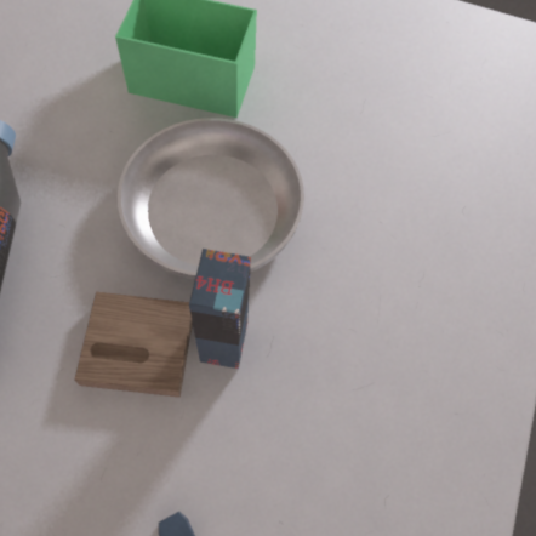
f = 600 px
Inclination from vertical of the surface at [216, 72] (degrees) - 0°
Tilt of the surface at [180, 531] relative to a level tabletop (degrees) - 0°
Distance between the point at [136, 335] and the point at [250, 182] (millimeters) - 143 millimetres
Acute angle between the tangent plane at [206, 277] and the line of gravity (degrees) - 90°
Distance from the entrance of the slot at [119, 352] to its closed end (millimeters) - 5 millimetres
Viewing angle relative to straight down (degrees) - 26°
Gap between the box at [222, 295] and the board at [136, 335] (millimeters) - 9 millimetres
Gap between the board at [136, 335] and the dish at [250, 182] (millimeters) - 15 millimetres
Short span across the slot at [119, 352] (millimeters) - 10 millimetres
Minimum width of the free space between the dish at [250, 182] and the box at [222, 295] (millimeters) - 18 millimetres
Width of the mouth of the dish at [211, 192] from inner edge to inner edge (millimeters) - 123 millimetres
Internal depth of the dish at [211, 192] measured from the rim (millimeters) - 21 millimetres
